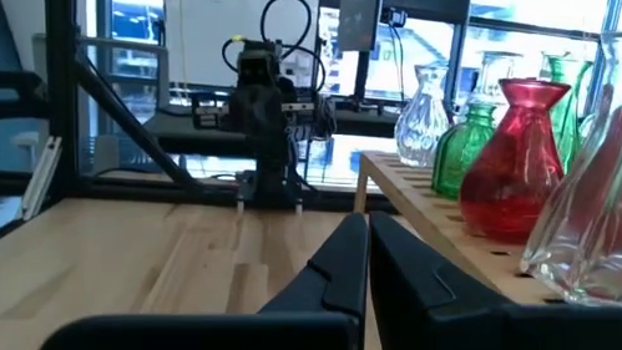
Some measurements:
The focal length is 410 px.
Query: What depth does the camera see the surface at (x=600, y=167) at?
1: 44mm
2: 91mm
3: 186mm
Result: 3
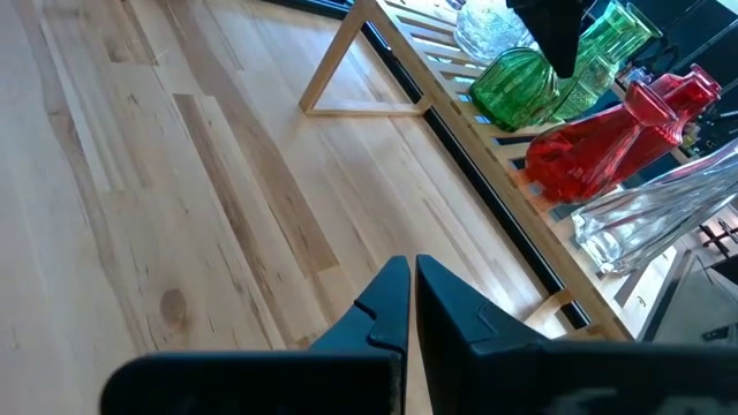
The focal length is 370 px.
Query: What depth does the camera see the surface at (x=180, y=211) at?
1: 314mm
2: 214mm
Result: 1
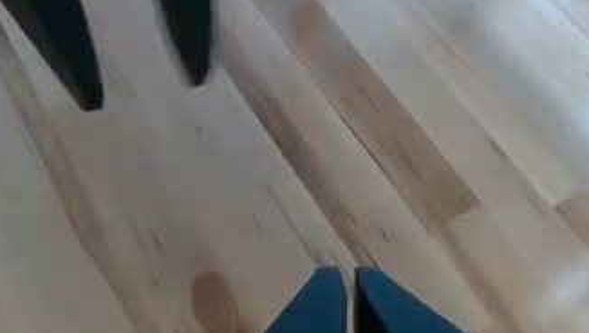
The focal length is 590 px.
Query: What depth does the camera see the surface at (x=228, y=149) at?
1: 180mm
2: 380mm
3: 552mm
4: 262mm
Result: 4
